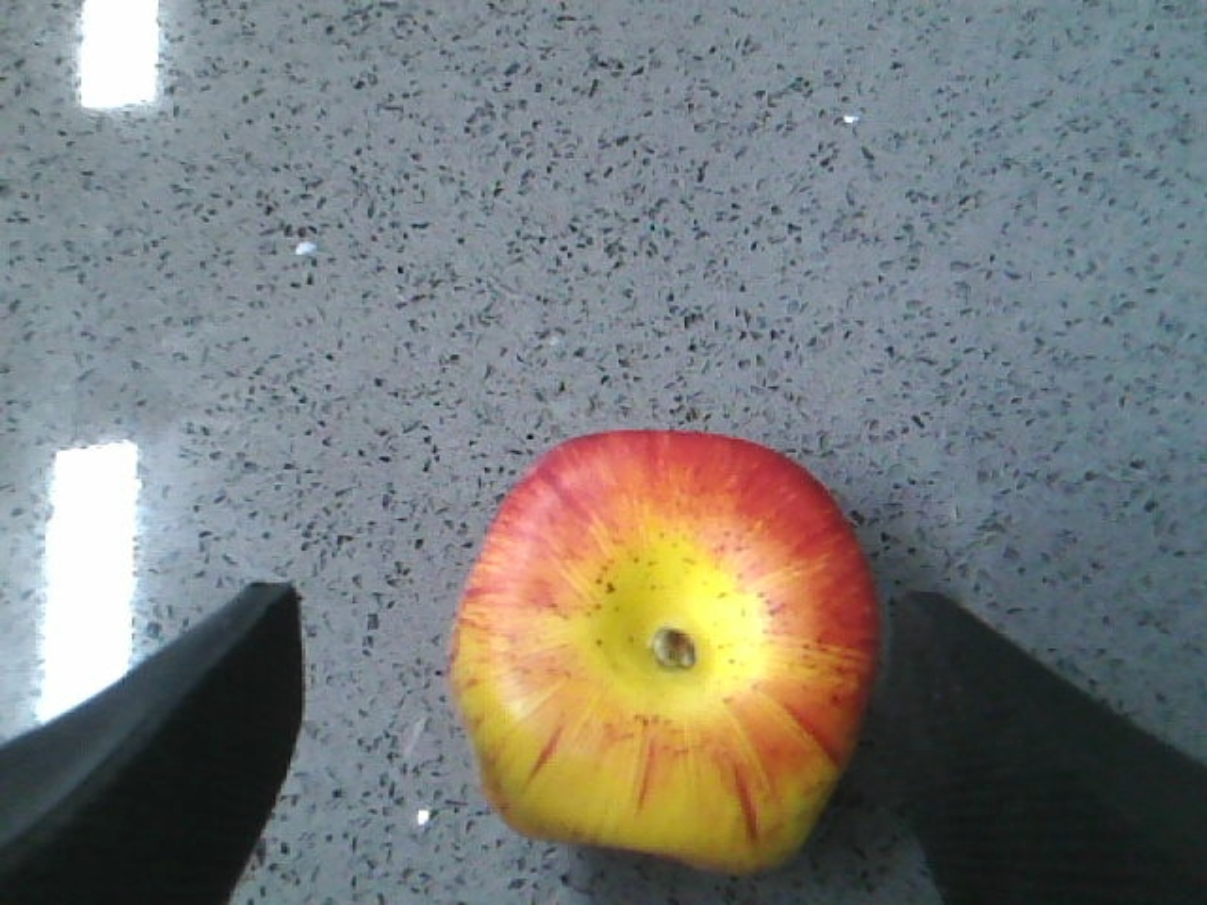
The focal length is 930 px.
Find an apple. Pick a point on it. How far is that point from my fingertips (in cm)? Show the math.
Where the fingertips would meet: pixel (601, 655), depth ≈ 12.0 cm
Apple: pixel (689, 726), depth ≈ 12.2 cm
Ahead = object depth - fingertip depth = 12.2 - 12.0 = 0.2 cm
Right of the fingertips ≈ 1.2 cm
Down from the fingertips ≈ 1.0 cm
Straight-line distance = sqrt(ahead^2 + right^2 + down^2) = sqrt(0.2^2 + 1.2^2 + 1.0^2) = 1.6 cm
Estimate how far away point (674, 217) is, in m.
0.221
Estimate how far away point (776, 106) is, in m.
0.230
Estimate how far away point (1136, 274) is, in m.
0.208
